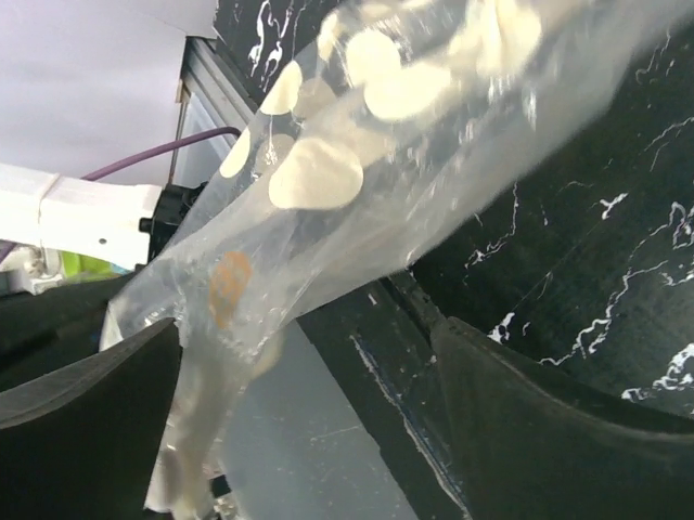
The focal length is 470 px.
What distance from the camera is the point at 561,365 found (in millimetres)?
284

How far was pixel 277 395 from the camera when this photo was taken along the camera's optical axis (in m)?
0.557

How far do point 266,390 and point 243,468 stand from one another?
0.561 feet

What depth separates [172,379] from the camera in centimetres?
13.6

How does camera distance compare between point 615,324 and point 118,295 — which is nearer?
point 118,295

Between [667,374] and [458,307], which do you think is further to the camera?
[458,307]

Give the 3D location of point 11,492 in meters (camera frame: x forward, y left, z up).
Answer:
(0.063, 0.048, -0.033)

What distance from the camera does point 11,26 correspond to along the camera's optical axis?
0.494 metres

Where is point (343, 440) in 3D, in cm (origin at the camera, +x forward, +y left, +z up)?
(46.1, 0.5, -17.8)

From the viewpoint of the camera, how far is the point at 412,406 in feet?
1.260

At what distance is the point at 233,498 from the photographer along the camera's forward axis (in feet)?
2.322

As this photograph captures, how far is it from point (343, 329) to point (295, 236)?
0.292 metres

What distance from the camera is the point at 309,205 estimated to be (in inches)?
6.28

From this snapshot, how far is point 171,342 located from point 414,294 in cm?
25.5

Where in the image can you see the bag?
(342,184)

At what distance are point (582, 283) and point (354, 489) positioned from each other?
0.307 meters

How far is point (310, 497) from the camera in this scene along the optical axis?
52.5cm

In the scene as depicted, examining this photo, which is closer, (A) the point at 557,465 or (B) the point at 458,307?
(A) the point at 557,465
